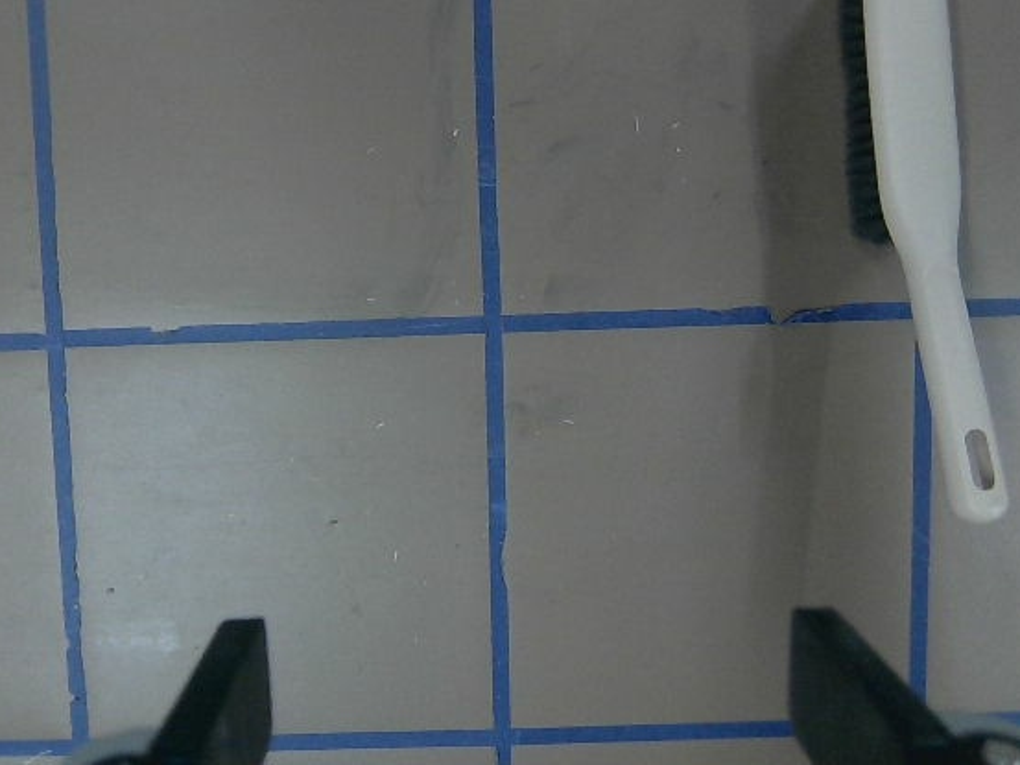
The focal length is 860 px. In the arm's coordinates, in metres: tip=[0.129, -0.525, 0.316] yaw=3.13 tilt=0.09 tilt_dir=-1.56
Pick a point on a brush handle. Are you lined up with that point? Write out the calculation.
Brush handle: at (965, 441)
Going straight down, the gripper lands at: (488, 423)
Error right in the picture ≈ 0.220 m
Error up in the picture ≈ -0.003 m
Picture right, in the arm's axes = (cos(yaw), sin(yaw)) = (cos(3.13), sin(3.13)) = (-1.000, 0.012)
Picture up, in the arm's axes = (-sin(yaw), cos(yaw)) = (-0.012, -1.000)
Move = error right × picture right + error up × picture up = 0.220 × (-1.000, 0.012) + (-0.003) × (-0.012, -1.000) = (-0.220, 0.006) m
Target = tip + move = (0.129, -0.525) + (-0.220, 0.006) = (-0.091, -0.519) m
Length of the move = √((-0.220)² + 0.006²) = 0.220 m
Lined up (within 0.02 m)? 0.220 ≥ 0.02, so no
